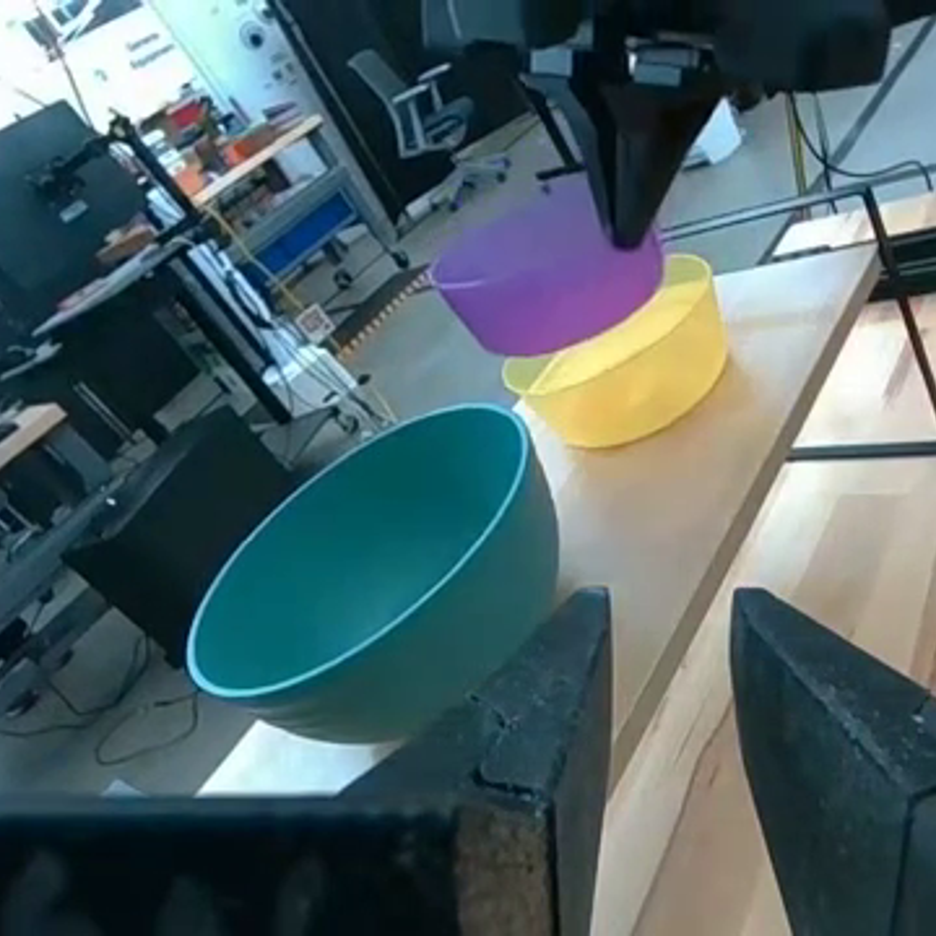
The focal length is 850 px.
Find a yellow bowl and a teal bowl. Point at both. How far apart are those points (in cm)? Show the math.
Yellow bowl: at (625, 380), depth: about 39.1 cm
Teal bowl: at (383, 594), depth: about 37.9 cm
Difference in the image plane: about 14.6 cm
Depth difference = 39.1 - 37.9 = 1.2 cm
Distance = sqrt(difference in the image plane^2 + depth difference^2) = sqrt(14.6^2 + 1.2^2) = 14.6 cm
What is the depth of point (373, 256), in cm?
532.0
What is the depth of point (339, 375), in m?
3.572
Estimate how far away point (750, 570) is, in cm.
53.1
